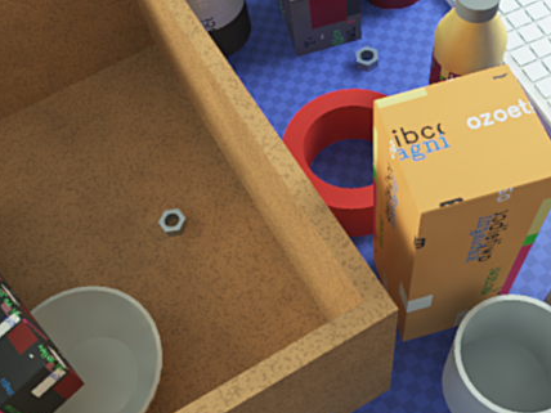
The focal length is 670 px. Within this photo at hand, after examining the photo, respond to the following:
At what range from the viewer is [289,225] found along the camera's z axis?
43.6 centimetres

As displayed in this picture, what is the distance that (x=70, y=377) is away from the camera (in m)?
0.429

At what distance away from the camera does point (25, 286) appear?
21.47 inches

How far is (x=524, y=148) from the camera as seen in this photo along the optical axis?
319mm

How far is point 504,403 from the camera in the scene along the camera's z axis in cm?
45.7

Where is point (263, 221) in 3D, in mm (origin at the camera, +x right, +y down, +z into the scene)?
(-10, 12, 545)

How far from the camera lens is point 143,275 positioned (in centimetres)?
53.6

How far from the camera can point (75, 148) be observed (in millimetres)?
603

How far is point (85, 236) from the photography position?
560mm

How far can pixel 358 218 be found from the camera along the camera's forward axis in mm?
504
